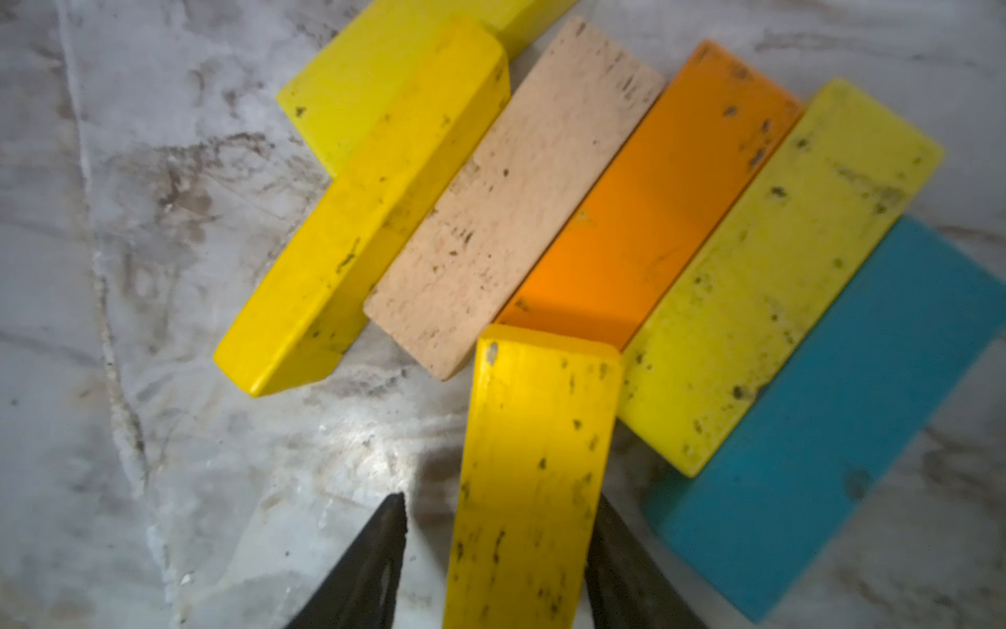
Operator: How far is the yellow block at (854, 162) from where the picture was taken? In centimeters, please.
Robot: ~8.0 cm
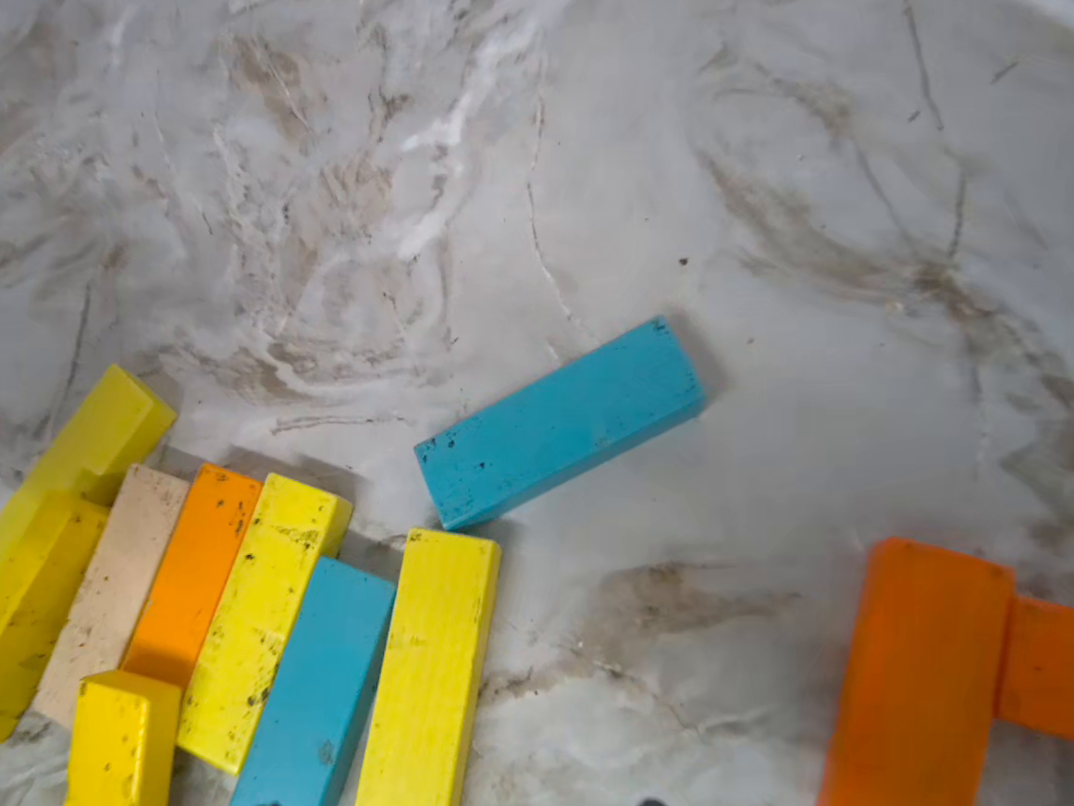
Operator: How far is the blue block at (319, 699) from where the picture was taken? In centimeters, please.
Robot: ~19.6 cm
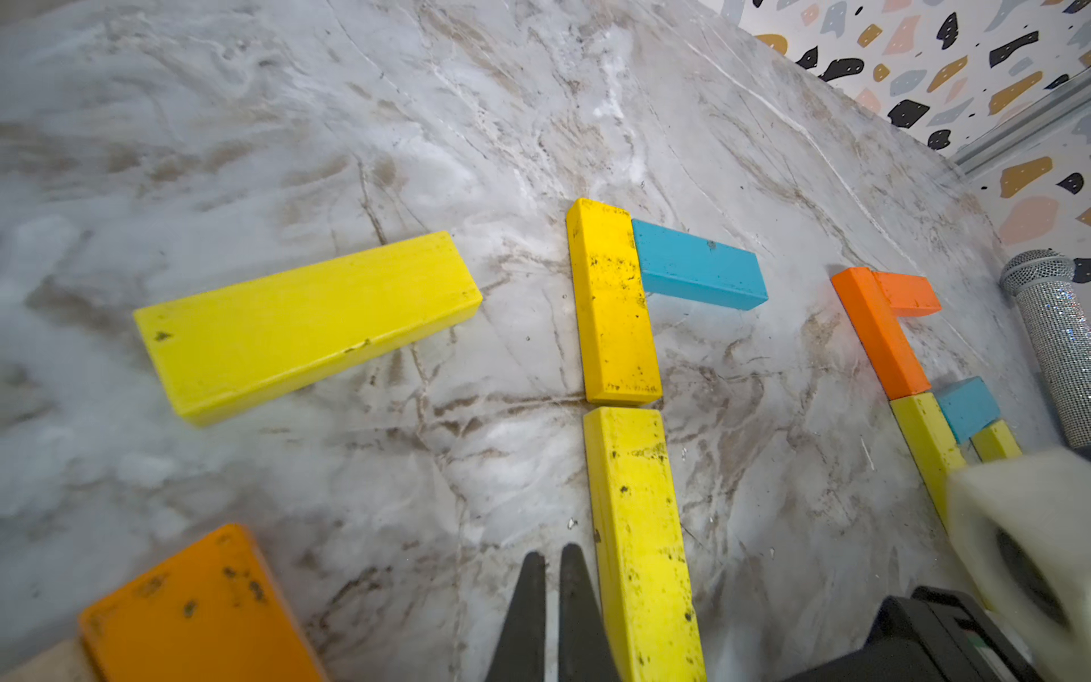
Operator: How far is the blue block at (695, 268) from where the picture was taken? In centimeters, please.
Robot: ~19.6 cm
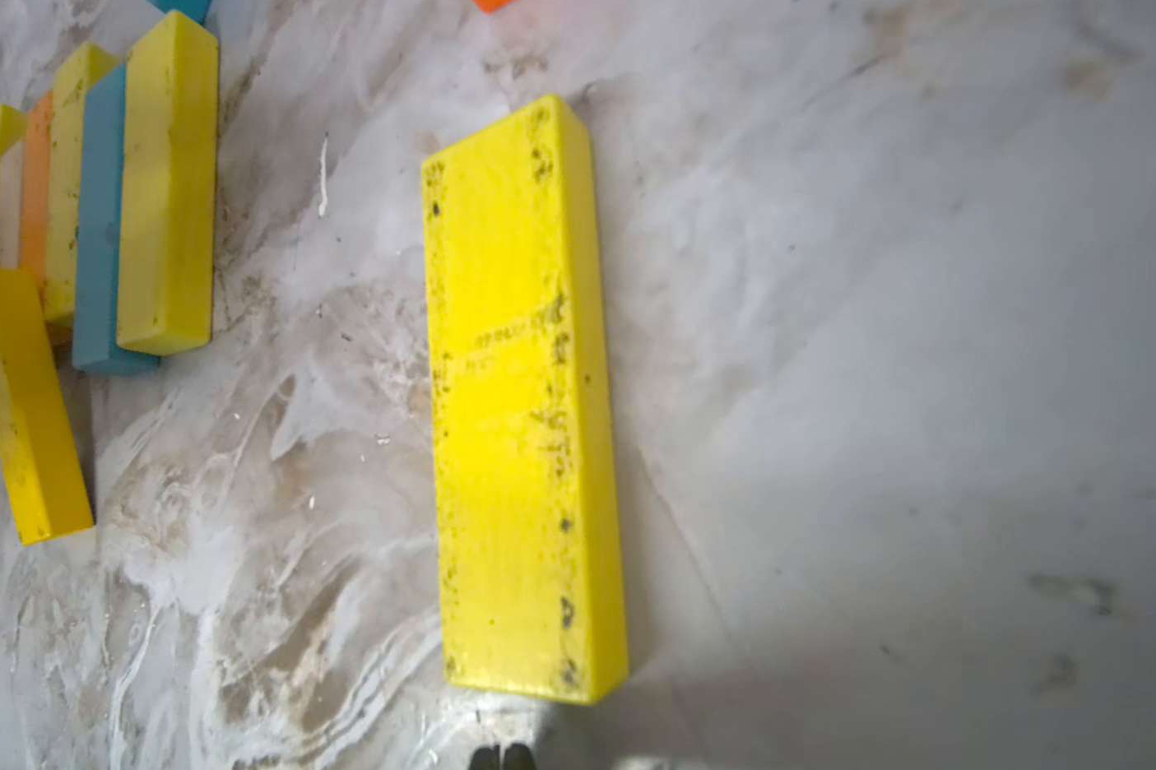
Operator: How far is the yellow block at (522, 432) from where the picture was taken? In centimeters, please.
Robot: ~8.8 cm
